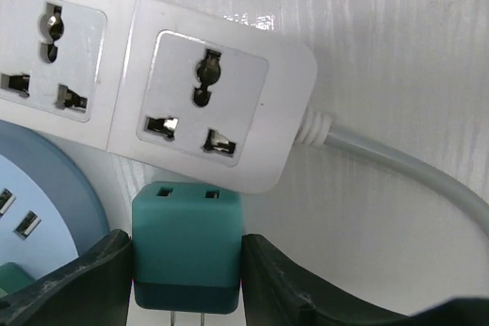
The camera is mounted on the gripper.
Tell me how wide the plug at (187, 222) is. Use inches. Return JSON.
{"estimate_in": 1.5}

